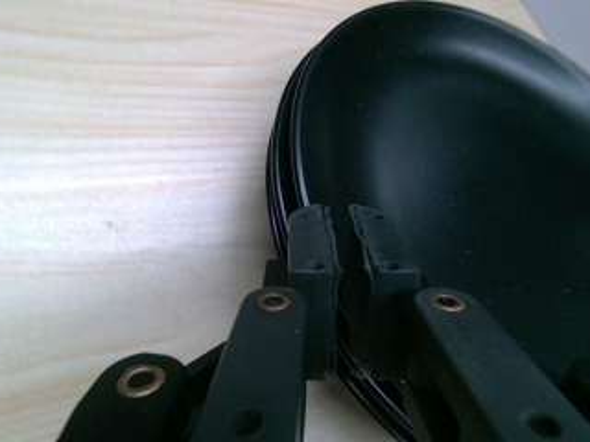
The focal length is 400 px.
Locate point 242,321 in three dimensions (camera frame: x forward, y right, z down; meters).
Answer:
(0.067, -0.009, 0.017)

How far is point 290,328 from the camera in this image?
65 mm

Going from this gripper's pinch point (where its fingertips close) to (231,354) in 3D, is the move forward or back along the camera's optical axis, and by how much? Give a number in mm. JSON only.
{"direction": "back", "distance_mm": 54}

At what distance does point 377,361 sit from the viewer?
0.082 m

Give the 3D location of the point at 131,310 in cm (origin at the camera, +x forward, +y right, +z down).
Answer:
(13.8, -5.6, 3.1)

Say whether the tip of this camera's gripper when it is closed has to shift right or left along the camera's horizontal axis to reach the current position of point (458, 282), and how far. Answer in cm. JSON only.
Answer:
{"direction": "right", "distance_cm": 5.9}

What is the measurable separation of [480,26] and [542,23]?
200 mm

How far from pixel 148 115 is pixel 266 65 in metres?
0.070

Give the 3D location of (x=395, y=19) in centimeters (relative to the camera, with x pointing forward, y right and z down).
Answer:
(18.6, 4.7, -9.5)

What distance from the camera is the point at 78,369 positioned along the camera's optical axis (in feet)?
0.413

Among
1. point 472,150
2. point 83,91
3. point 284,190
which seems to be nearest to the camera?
point 284,190

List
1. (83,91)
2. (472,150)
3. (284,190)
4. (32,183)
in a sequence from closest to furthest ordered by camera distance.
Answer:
(284,190) < (32,183) < (83,91) < (472,150)

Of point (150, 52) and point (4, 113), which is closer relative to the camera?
point (4, 113)

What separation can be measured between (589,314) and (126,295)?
0.658 ft

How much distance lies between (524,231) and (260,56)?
0.161m

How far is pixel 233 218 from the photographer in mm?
165

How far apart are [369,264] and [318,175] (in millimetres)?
66

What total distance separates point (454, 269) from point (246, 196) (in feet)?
0.314

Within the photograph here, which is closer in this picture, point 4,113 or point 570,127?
point 4,113

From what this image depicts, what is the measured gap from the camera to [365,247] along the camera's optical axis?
0.088 meters

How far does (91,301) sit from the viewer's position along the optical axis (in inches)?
5.32

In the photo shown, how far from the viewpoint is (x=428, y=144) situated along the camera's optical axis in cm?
19.1

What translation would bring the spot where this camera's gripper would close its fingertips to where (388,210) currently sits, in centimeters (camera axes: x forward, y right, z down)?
(5.7, 2.8, -1.2)

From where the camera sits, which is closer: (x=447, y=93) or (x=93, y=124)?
(x=93, y=124)

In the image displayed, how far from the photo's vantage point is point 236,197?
17.0 cm

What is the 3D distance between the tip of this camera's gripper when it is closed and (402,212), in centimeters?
7.1

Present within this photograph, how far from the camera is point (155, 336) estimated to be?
0.137 metres
